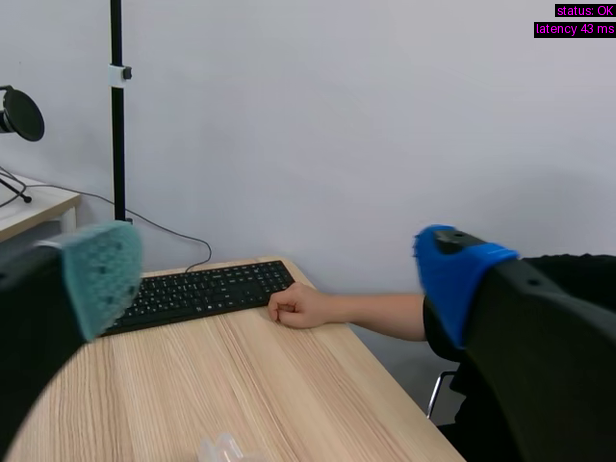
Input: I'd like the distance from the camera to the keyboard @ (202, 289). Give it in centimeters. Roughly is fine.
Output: 70
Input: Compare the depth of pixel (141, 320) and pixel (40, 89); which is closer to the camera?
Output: pixel (141, 320)
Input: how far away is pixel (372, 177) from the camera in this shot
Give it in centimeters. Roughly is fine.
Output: 78
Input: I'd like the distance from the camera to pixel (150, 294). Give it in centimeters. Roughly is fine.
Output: 66
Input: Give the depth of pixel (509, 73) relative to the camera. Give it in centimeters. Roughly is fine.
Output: 68
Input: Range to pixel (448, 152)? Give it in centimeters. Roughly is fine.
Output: 74
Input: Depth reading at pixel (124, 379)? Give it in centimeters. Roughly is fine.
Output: 52
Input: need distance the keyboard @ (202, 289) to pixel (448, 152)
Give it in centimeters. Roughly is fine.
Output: 54
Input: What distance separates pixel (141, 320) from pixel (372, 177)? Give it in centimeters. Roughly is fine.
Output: 51
